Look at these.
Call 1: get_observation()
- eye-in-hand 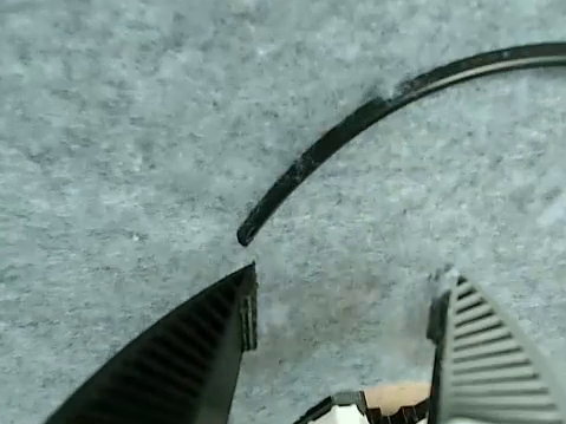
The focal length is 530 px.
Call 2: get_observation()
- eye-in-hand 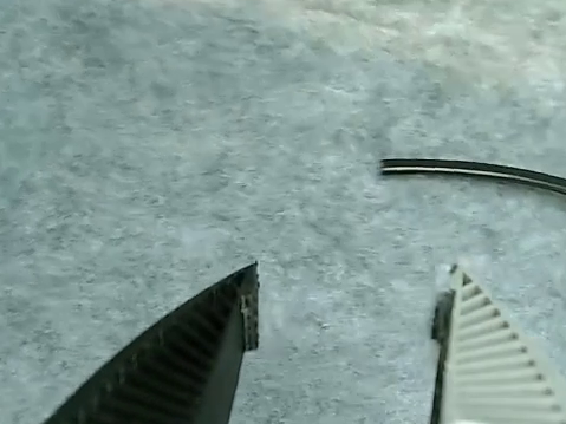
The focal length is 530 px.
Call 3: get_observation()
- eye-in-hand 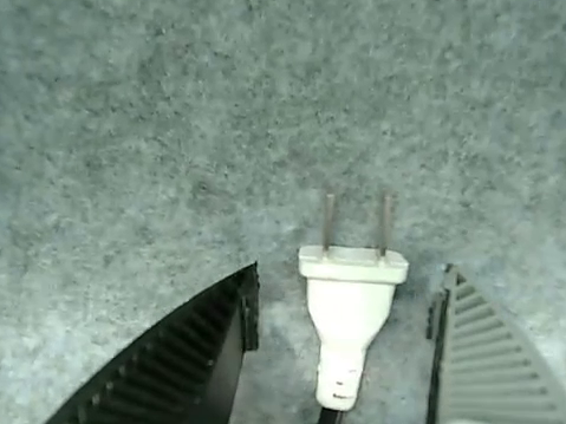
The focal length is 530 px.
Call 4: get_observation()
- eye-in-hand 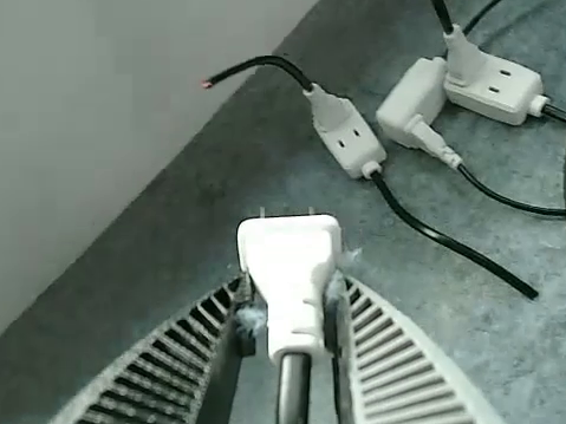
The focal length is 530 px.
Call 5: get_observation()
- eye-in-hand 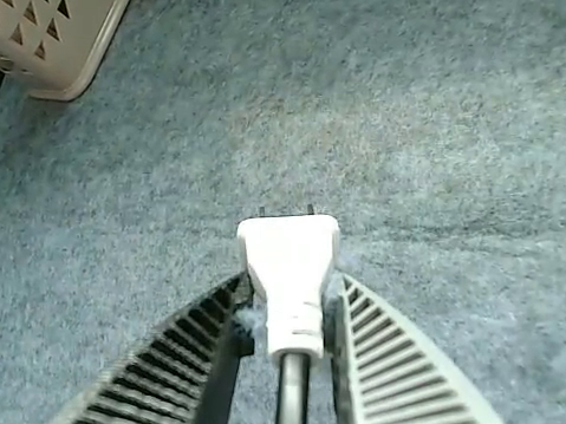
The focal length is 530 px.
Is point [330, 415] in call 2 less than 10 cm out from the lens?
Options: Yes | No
No
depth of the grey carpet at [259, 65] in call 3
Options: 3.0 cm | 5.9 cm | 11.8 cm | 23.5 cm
11.8 cm
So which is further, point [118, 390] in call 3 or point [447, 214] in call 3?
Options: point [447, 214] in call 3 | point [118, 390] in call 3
point [447, 214] in call 3
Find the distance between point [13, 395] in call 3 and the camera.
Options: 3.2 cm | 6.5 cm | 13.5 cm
13.5 cm
